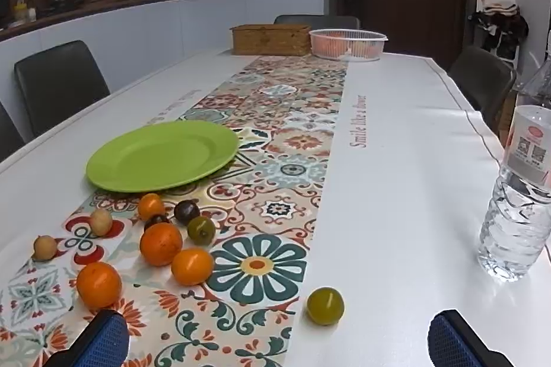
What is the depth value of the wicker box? Approx. 45.6in.
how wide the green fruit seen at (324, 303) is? Approx. 1.1in.
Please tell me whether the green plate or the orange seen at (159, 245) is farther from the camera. The green plate.
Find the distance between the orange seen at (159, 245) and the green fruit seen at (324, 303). Approx. 6.0in.
